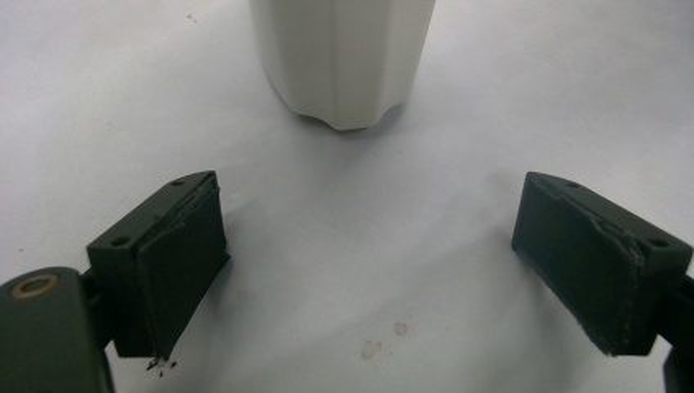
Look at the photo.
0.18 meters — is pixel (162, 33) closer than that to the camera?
Yes.
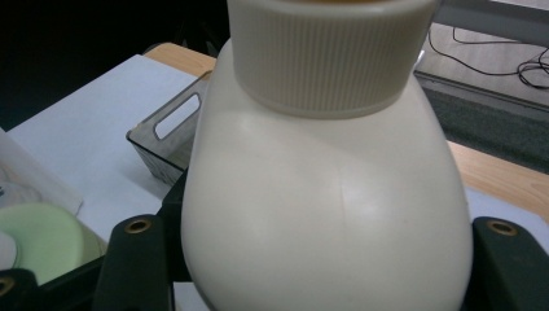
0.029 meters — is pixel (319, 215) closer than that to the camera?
No.
